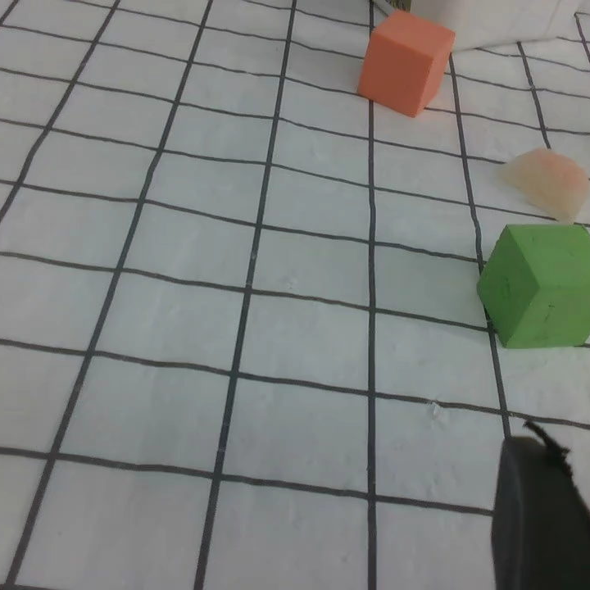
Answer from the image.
Prompt: How far into the scene is the pinkish dumpling at pixel column 546, row 183, counting from the camera? No need to be exact.
Response: 14 in.

Prompt: how wide the pinkish dumpling at pixel column 546, row 183 is? No need to be exact.
Response: 1 in.

Prompt: camera to the green cube at pixel column 549, row 286 distance pls
No need to be exact.
Response: 10 in.

